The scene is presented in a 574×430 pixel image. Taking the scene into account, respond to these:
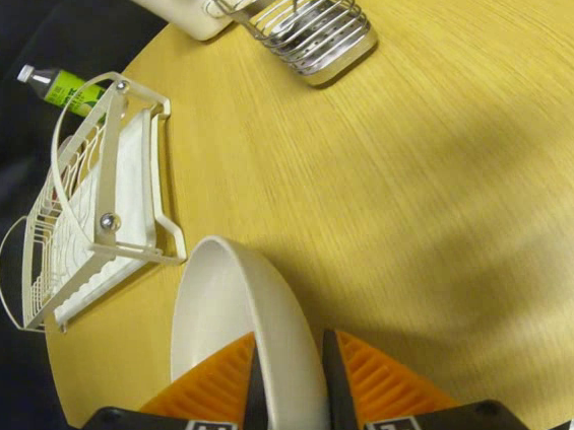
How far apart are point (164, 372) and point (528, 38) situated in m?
0.431

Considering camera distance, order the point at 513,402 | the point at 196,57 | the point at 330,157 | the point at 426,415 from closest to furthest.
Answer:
the point at 426,415 < the point at 513,402 < the point at 330,157 < the point at 196,57

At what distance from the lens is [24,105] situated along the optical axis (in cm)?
60.7

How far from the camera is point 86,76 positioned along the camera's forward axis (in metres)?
0.623

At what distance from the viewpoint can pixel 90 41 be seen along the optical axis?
0.543m

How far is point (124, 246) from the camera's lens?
0.242 metres

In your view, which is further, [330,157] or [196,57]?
[196,57]

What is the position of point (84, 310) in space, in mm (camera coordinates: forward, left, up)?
(417, 306, -168)

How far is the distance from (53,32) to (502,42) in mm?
799

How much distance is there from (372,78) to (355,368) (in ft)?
0.667

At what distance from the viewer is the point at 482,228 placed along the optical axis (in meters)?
0.148

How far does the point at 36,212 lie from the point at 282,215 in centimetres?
53.9

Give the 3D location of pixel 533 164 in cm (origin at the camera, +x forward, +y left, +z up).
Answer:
(13.5, -12.7, 2.9)

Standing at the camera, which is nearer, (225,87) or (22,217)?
(225,87)

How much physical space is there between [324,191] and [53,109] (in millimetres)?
829

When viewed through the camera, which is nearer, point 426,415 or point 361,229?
point 426,415

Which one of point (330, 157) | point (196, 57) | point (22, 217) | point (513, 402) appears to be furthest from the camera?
point (22, 217)

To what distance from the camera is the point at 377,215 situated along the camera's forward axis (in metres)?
0.185

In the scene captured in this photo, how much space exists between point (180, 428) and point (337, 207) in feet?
0.541

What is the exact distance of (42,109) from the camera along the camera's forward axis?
2.115ft

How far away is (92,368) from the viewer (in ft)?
1.237

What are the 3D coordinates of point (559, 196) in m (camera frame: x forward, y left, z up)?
(0.124, -0.135, 0.010)

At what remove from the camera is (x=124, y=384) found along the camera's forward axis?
315mm
